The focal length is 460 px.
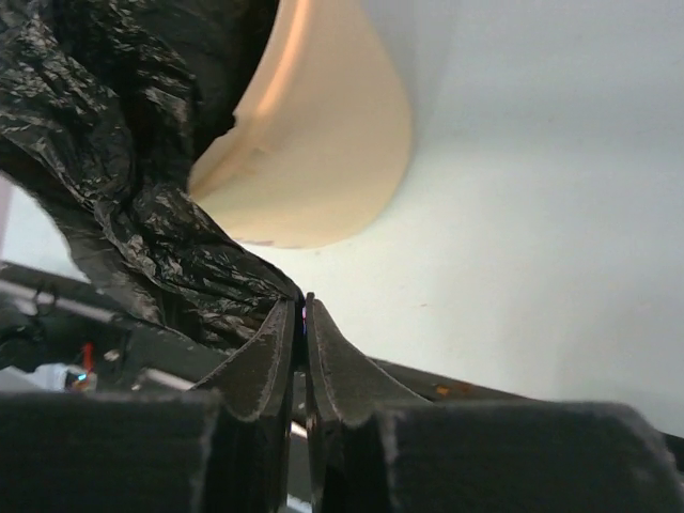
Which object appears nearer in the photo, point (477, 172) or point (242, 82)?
point (242, 82)

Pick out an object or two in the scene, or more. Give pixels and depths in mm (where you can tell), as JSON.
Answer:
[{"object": "bin", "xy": [329, 160], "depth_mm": 296}, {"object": "bag", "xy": [124, 160]}]

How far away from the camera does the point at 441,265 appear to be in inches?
16.17

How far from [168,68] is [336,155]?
0.137 metres

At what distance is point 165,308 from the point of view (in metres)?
0.156

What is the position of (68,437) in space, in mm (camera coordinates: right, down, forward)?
(-19, 12, 30)

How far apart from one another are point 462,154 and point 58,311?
58.0 cm

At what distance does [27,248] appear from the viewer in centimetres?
69.6

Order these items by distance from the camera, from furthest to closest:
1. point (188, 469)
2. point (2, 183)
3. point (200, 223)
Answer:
point (2, 183) > point (200, 223) > point (188, 469)

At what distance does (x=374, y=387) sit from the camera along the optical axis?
0.080 metres

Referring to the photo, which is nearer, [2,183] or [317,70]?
[317,70]

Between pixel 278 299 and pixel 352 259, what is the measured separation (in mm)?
303

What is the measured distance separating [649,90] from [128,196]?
1.244 feet

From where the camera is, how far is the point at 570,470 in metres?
0.032

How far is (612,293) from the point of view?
0.355 metres

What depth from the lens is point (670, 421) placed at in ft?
1.092

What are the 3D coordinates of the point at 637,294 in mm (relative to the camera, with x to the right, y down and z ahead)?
(213, 27, 349)

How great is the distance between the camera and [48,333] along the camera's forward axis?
54.1 cm
